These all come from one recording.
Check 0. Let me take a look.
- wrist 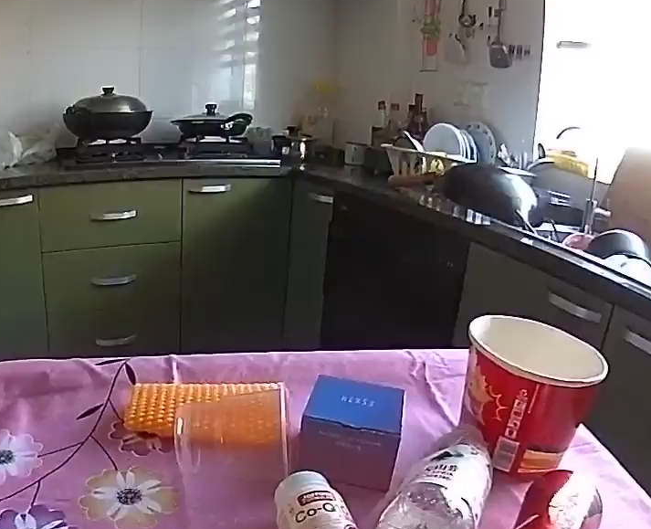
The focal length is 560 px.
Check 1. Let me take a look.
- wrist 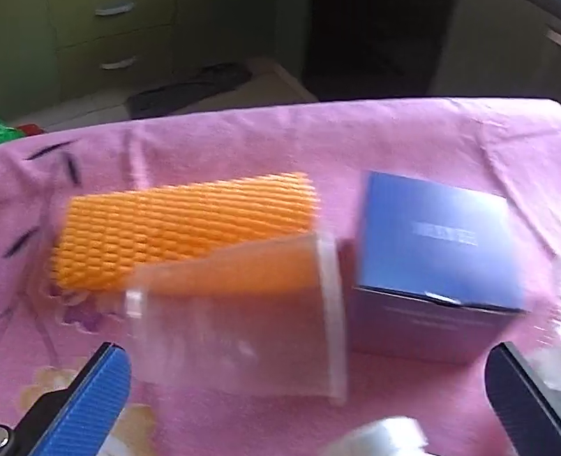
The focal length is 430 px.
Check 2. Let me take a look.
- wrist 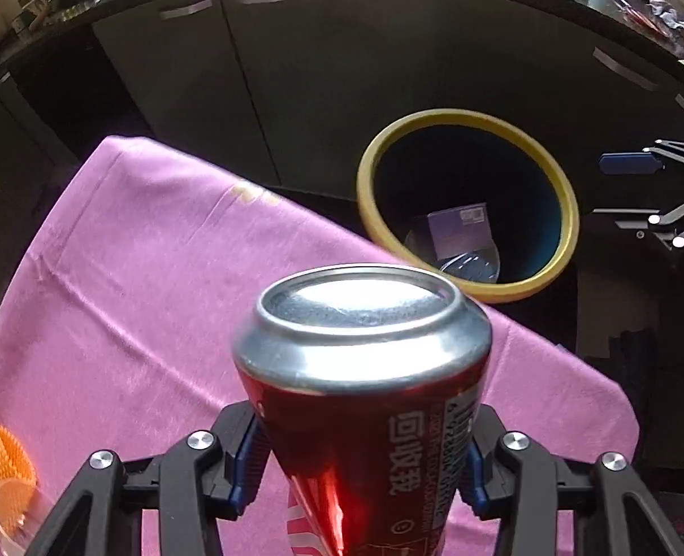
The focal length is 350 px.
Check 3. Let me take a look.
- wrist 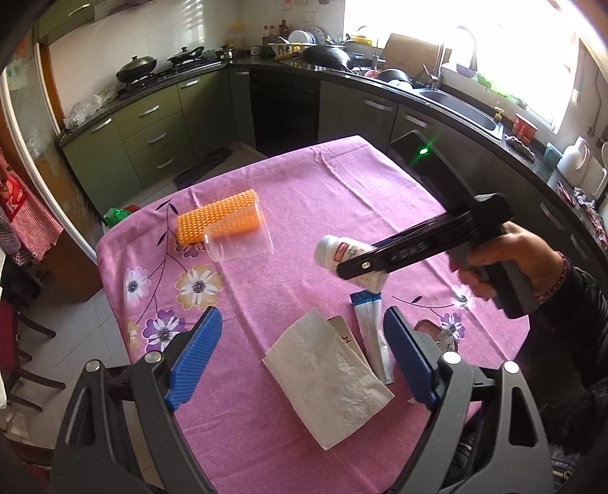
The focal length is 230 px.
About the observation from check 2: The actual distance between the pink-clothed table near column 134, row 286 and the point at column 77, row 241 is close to 3.7 inches.
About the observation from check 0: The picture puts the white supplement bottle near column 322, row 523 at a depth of 12.2 inches.
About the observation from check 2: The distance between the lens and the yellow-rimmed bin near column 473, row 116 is 14.2 inches.
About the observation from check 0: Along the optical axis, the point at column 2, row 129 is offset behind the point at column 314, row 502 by 62.3 inches.
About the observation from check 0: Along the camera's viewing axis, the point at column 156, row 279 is 73.3 inches out.
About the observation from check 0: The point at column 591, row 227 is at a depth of 55.8 inches.
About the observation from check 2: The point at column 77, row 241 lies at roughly 10.2 inches from the camera.
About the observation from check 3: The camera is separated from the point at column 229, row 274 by 12.5 inches.
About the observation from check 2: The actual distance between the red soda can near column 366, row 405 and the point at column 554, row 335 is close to 41.0 inches.
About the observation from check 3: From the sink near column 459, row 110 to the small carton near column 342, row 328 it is 47.6 inches.
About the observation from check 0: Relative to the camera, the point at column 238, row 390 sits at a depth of 19.3 inches.
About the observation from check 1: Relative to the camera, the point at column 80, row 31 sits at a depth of 51.5 inches.
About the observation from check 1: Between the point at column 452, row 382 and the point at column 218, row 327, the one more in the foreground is the point at column 218, row 327.
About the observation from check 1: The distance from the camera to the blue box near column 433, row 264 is 7.2 inches.
